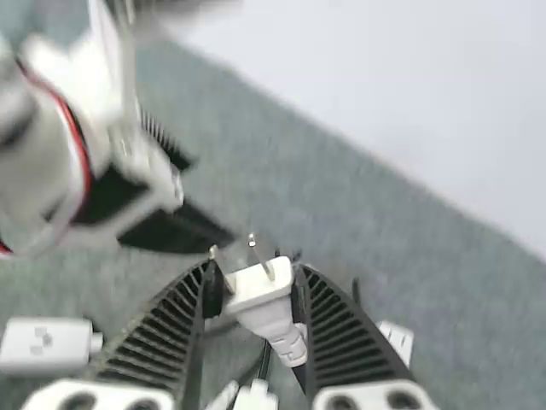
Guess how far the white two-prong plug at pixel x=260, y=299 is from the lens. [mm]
I'd say 115 millimetres.
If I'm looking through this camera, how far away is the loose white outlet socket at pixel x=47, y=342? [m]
It's roughly 0.244 metres from the lens.
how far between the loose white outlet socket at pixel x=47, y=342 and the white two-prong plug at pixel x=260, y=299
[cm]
They're about 20.1 centimetres apart.
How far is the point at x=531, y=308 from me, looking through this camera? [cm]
It's 40.5 centimetres away.
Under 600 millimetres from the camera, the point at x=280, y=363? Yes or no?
Yes
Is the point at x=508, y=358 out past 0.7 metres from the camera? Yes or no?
No
